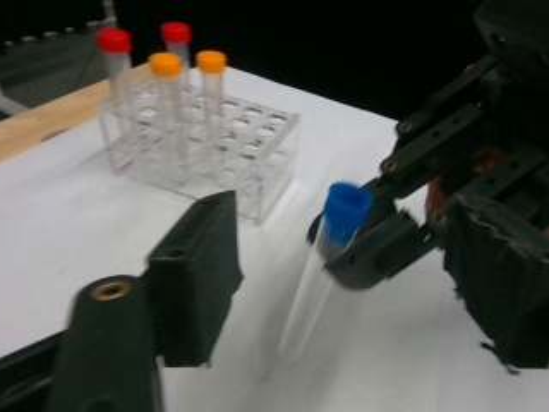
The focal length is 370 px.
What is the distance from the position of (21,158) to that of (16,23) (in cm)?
210.4

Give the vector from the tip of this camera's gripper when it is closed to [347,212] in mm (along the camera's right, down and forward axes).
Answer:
(6, -6, 19)

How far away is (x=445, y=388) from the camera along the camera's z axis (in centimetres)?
23.0

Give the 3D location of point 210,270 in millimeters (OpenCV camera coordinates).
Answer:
(-14, 14, 84)

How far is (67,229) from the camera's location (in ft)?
1.03

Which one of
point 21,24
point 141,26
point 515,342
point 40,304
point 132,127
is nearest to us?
point 515,342

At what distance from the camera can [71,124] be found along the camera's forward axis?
0.46m

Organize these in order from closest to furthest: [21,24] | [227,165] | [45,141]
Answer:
[227,165], [45,141], [21,24]

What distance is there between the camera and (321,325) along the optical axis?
262 mm

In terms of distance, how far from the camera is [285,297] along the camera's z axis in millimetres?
278

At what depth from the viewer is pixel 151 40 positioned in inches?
55.91

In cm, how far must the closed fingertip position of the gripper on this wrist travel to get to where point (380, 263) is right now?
4.1

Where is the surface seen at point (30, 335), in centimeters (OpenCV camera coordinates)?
(-15.1, 8.1, 24.5)

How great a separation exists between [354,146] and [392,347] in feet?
0.83

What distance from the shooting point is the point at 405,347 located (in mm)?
251

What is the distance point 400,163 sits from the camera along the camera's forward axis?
0.16m

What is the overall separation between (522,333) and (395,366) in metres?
0.20

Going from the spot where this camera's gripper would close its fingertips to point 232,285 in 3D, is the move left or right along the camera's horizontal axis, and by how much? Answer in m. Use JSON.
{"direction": "left", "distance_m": 0.031}

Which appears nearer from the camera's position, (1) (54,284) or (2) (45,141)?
(1) (54,284)

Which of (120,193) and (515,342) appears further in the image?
(120,193)

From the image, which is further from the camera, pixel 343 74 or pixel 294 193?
pixel 343 74

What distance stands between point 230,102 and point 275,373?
0.24 m

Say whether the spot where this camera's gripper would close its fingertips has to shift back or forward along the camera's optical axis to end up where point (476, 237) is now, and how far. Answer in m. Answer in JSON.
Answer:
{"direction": "back", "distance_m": 0.031}

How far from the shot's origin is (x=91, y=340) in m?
0.06

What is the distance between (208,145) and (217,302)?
0.756ft

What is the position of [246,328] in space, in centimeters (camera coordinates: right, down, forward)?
(-1.9, 8.4, 25.7)

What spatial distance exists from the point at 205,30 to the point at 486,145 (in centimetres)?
138.7
